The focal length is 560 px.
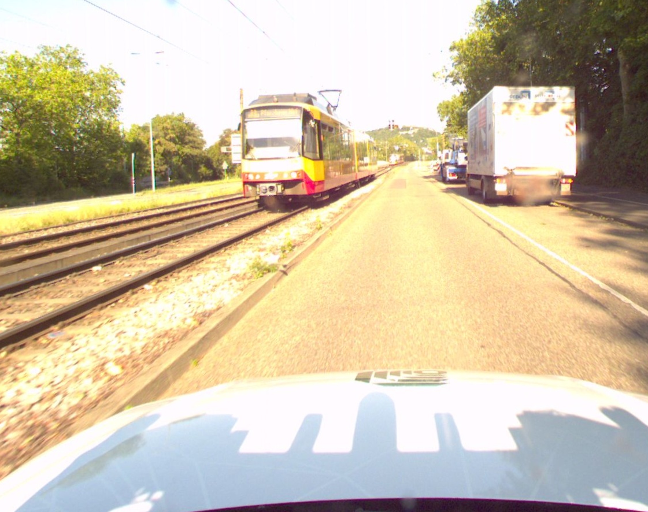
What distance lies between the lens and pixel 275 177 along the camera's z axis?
56.4ft

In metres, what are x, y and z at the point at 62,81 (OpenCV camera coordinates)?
(-19.28, -13.04, 43.10)

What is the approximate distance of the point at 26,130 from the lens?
52.3 metres

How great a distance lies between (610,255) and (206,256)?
21.3 ft

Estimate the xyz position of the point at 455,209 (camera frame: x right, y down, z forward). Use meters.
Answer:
(4.13, -1.40, 16.99)

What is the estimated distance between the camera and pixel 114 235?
43.3 feet

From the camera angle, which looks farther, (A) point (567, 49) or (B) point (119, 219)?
(A) point (567, 49)

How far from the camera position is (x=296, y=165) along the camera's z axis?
17.1 m

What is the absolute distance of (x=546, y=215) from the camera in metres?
14.7

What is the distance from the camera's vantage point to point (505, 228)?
479 inches

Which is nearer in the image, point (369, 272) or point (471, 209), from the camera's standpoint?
point (369, 272)

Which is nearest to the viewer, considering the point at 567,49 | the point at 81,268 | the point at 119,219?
the point at 81,268

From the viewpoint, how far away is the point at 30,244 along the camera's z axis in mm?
12813

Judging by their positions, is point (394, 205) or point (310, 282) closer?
point (310, 282)

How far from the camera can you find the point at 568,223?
41.3 feet

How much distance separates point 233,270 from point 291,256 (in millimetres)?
917

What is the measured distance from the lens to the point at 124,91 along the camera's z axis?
186 feet

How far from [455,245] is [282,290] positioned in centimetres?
410

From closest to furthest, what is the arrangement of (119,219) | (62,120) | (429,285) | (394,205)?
(429,285) < (119,219) < (394,205) < (62,120)

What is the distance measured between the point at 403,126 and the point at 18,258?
5606 centimetres

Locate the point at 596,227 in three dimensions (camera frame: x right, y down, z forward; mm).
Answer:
(6075, -588, 11828)

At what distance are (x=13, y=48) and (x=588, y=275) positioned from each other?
162 feet

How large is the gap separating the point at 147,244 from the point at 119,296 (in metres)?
4.27
